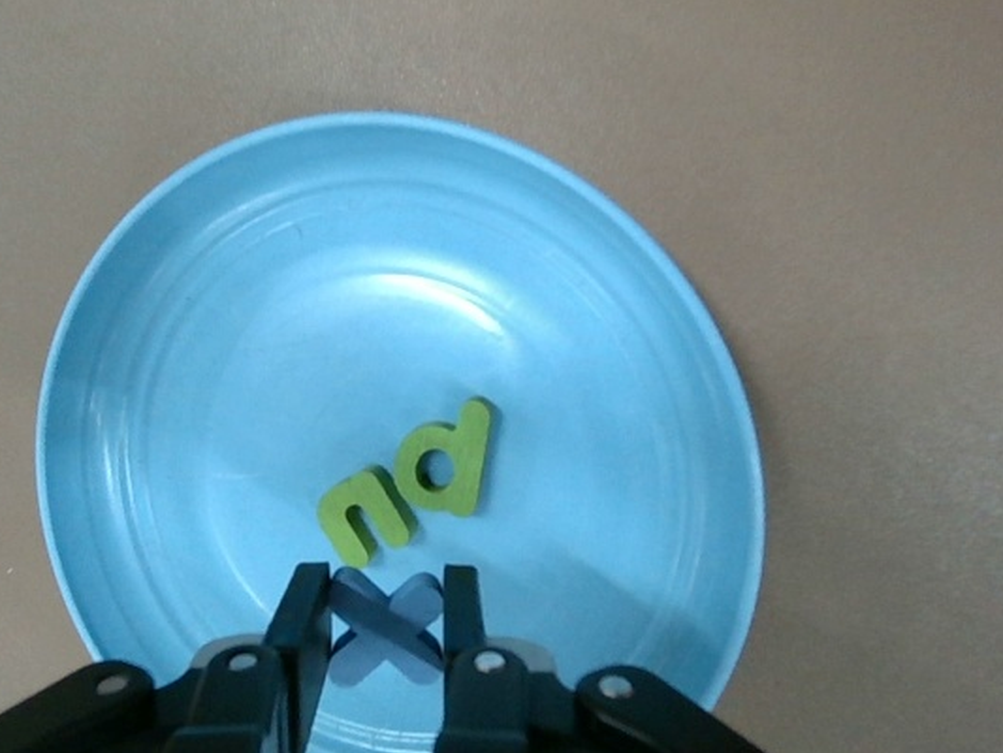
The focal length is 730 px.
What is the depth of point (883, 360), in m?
0.176
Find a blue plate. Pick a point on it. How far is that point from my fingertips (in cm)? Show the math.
Where the fingertips would meet: at (383, 634), depth: about 16.4 cm
Blue plate: at (341, 275), depth: about 20.1 cm
Ahead = object depth - fingertip depth = 20.1 - 16.4 = 3.7 cm
Right of the fingertips: about -1.4 cm
Down from the fingertips: about -8.5 cm
Total distance = sqrt(ahead^2 + right^2 + down^2) = sqrt(3.7^2 + (-1.4)^2 + (-8.5)^2) = 9.4 cm
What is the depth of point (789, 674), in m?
0.191
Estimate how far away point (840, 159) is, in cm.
17.4
